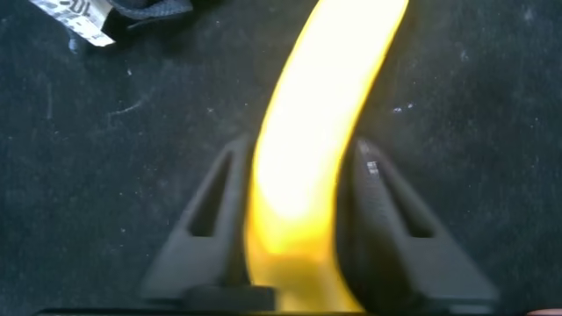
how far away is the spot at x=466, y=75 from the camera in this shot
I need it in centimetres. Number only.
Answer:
12.6
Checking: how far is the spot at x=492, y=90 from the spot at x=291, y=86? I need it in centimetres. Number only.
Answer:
9.7
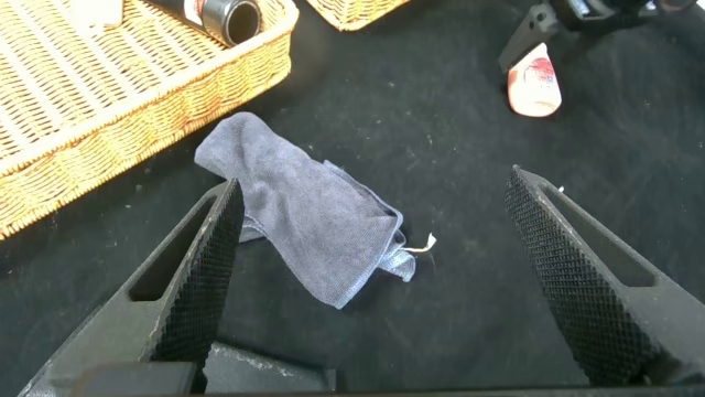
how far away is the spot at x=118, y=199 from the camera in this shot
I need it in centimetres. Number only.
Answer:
28.2
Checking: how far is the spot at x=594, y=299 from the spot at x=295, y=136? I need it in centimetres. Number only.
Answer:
29.0
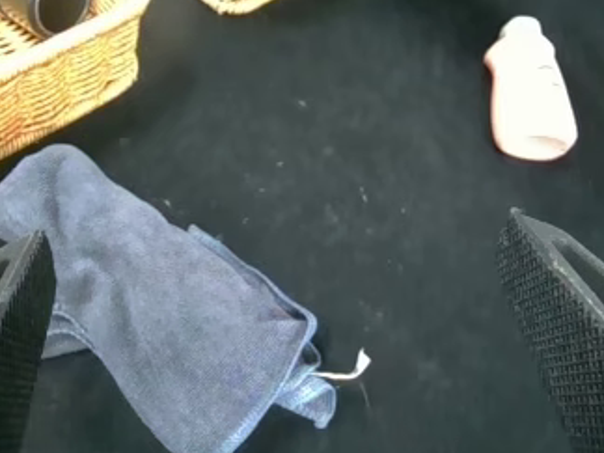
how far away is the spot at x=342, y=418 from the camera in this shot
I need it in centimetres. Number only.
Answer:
31.1
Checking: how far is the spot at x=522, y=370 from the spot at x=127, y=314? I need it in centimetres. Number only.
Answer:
23.0
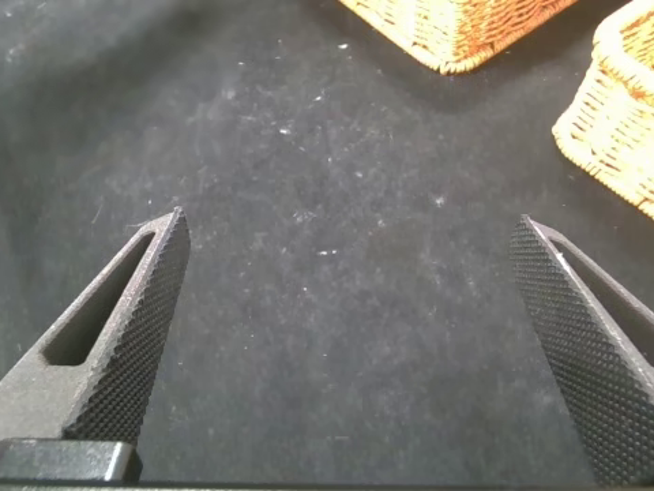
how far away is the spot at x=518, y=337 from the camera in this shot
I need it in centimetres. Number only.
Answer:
22.1
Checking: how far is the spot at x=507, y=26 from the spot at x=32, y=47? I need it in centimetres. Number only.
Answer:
39.9
